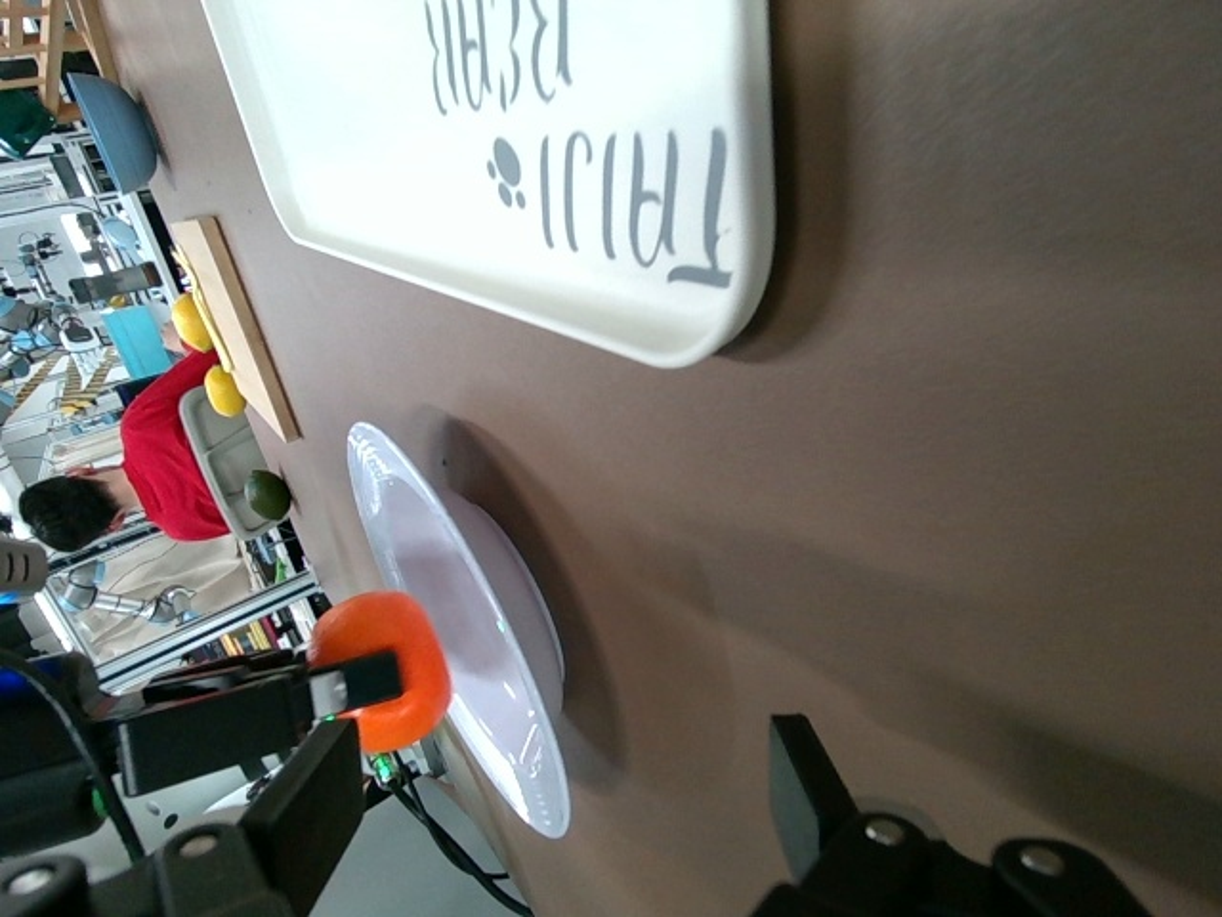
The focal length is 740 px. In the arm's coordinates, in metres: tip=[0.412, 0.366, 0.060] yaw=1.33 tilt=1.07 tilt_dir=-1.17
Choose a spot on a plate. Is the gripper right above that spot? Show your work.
Plate: at (503, 702)
Where the gripper would land: (766, 608)
Gap right in the image ≈ -0.142 m
Gap up in the image ≈ -0.197 m
Image right, in the arm's axes = (cos(yaw), sin(yaw)) = (cos(1.33), sin(1.33)) = (0.238, 0.971)
Image up, in the arm's axes = (-sin(yaw), cos(yaw)) = (-0.971, 0.238)
Move = gap right × image right + gap up × image up = -0.142 × (0.238, 0.971) + (-0.197) × (-0.971, 0.238) = (0.157, -0.185) m
Target = tip + move = (0.412, 0.366) + (0.157, -0.185) = (0.569, 0.181) m
Length of the move = √(0.157² + (-0.185)²) = 0.243 m
Lined up (within 0.02 m)? 0.243 ≥ 0.02, so no
